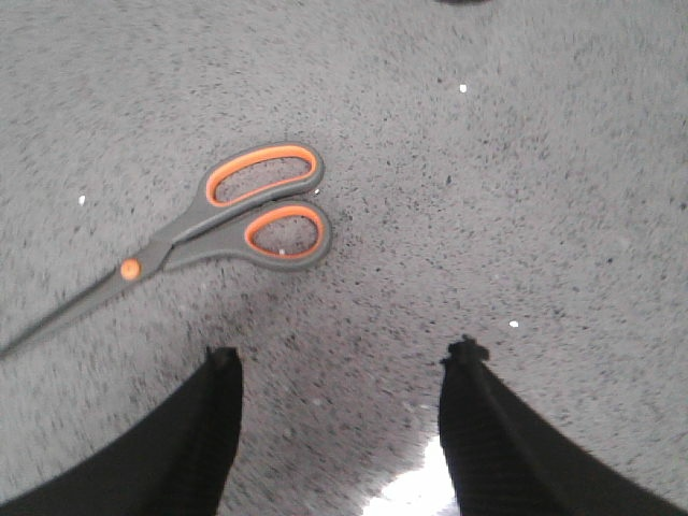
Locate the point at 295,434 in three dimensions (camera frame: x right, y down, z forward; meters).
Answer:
(-0.025, 0.100, 0.269)

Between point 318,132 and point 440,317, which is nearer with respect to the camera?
point 440,317

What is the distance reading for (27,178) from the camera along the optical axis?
1.007 feet

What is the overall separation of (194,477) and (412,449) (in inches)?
8.20

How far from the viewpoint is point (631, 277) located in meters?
0.30

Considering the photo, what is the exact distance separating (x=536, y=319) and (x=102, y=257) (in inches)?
9.48

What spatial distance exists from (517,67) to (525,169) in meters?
0.07

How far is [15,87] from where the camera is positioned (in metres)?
0.33

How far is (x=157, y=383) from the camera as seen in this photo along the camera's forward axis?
0.27 m

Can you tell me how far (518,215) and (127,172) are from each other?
0.23 metres

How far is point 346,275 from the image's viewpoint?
11.61 inches

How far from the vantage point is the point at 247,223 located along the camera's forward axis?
0.962ft

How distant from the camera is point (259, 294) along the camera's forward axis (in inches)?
11.42

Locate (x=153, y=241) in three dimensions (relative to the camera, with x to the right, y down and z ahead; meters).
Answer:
(-0.105, 0.003, 0.292)

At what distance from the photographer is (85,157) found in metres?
0.31

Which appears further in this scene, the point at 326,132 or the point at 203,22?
the point at 203,22

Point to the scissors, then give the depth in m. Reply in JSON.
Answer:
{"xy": [216, 230], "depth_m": 0.297}

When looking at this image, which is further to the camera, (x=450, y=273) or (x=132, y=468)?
(x=450, y=273)
